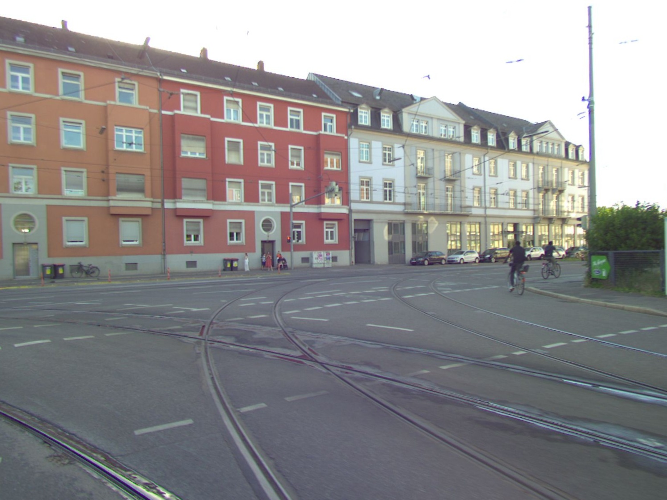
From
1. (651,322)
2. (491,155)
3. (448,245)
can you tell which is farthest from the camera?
(491,155)

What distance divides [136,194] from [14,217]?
307 inches

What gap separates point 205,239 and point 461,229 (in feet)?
100

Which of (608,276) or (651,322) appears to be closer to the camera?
(651,322)

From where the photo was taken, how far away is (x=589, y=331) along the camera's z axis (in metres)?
7.30

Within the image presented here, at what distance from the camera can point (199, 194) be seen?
35294mm

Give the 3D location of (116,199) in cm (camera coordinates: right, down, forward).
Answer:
(-1568, -358, 3162)

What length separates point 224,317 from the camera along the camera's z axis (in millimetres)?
9760

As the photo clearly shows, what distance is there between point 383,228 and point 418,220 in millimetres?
5049

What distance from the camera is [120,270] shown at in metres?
32.3

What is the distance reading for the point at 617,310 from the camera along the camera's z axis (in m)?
10.1

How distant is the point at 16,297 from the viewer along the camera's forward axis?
633 inches

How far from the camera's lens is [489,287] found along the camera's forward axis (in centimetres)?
1608

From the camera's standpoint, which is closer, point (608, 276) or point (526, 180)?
point (608, 276)

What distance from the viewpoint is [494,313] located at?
953 cm

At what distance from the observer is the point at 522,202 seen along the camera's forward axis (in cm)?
5980

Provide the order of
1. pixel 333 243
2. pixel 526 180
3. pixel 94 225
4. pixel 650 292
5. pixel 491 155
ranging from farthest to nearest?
1. pixel 526 180
2. pixel 491 155
3. pixel 333 243
4. pixel 94 225
5. pixel 650 292

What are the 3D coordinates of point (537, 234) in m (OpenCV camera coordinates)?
(27.28, -2.04, 61.15)

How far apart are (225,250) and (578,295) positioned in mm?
28867

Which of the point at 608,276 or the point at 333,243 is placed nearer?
the point at 608,276

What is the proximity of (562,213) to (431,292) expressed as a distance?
5750 centimetres

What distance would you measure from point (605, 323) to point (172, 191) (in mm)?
32128

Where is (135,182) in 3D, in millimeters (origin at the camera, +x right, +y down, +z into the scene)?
(-14754, -4899, 32655)
